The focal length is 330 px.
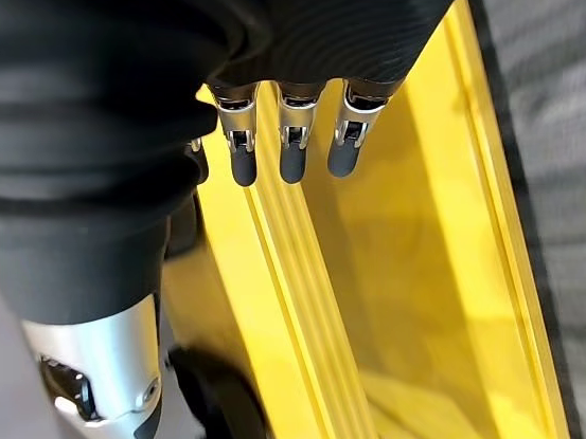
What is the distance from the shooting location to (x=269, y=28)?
6.3 cm

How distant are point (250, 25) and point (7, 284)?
0.204 feet

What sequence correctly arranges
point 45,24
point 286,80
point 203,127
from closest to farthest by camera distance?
point 45,24 < point 203,127 < point 286,80

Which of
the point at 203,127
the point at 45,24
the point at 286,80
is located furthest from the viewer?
the point at 286,80

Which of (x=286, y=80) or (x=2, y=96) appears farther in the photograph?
(x=286, y=80)

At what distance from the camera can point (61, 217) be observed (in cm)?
4.9

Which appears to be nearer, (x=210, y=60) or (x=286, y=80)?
(x=210, y=60)

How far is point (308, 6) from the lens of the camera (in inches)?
2.50

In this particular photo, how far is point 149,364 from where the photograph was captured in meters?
0.079

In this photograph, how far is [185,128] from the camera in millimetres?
56

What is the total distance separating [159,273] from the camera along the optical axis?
7.1cm

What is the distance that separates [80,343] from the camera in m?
0.065

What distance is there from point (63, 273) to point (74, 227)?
0.011 metres

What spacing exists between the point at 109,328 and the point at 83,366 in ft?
0.037

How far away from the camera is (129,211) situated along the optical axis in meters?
0.053

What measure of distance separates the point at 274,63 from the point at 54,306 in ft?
0.226

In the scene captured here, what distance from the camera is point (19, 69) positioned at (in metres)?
0.039

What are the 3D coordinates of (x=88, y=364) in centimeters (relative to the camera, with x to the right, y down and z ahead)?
(-4.3, 3.1, 6.8)

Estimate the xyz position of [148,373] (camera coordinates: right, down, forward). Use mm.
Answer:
(-35, 38, 79)

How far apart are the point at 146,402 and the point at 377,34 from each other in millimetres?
103

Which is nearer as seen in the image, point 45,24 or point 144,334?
point 45,24

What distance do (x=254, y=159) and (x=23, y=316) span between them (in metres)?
0.121

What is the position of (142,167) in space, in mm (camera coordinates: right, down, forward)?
(-25, -9, 55)
